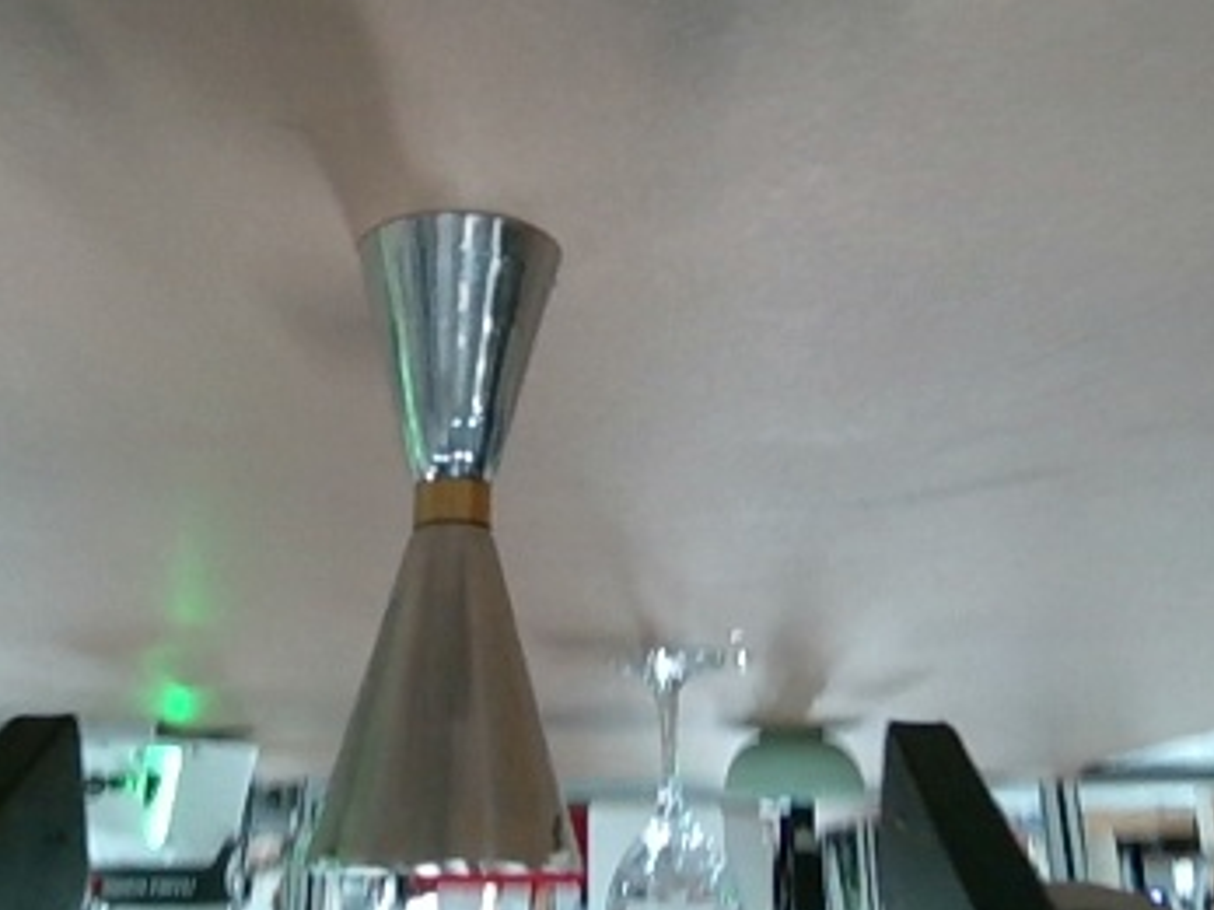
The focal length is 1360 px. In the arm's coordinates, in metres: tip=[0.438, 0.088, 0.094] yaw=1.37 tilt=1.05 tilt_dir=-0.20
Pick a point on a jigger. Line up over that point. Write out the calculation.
Jigger: at (446, 554)
Where the gripper would land: (485, 71)
Gap right in the picture ≈ -0.011 m
Gap up in the picture ≈ -0.071 m
Picture right, in the arm's axes = (cos(yaw), sin(yaw)) = (cos(1.37), sin(1.37)) = (0.199, 0.980)
Picture up, in the arm's axes = (-sin(yaw), cos(yaw)) = (-0.980, 0.199)
Move = gap right * picture right + gap up * picture up = -0.011 * (0.199, 0.980) + (-0.071) * (-0.980, 0.199) = (0.067, -0.025) m
Goal = tip + move = (0.438, 0.088) + (0.067, -0.025) = (0.505, 0.063) m
Length of the move = sqrt(0.067^2 + (-0.025)^2) = 0.072 m
Lined up before the move (within 0.02 m)? 0.072 >= 0.02, so no
